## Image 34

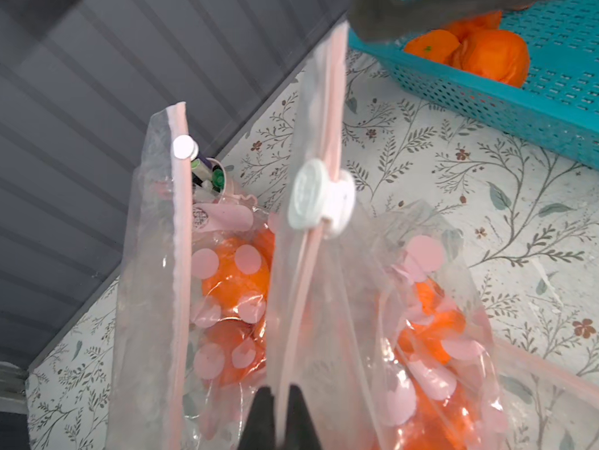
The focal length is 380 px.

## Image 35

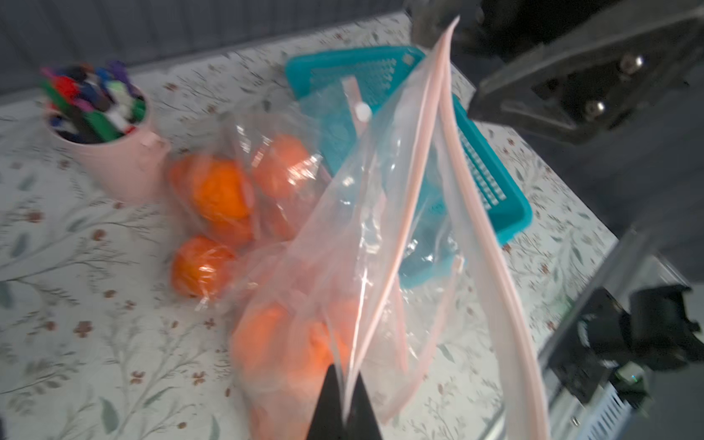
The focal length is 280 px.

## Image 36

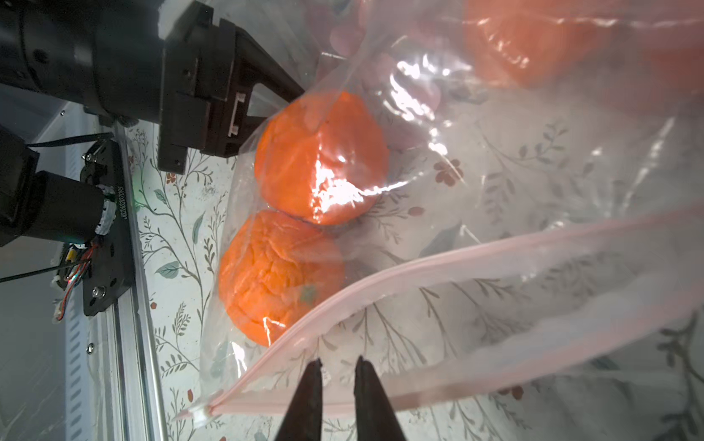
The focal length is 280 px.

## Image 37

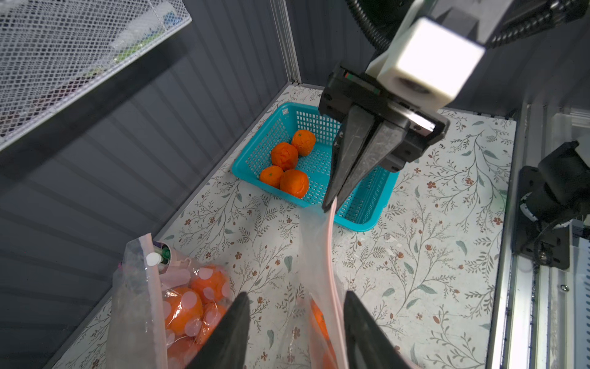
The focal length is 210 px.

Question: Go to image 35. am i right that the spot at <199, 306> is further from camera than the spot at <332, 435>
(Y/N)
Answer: Y.

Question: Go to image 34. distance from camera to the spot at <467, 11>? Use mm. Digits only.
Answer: 112

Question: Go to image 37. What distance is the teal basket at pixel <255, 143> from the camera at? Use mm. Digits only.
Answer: 543

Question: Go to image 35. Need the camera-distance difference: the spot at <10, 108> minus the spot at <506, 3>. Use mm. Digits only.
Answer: 218

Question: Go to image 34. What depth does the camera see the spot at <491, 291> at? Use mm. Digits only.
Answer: 353

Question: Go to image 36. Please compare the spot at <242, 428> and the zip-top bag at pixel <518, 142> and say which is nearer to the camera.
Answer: zip-top bag at pixel <518, 142>

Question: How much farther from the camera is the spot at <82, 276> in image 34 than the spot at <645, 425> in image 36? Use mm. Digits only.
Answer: 485

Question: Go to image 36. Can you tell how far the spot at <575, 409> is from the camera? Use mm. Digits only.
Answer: 127

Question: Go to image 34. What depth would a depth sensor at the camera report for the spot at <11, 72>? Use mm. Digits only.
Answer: 412

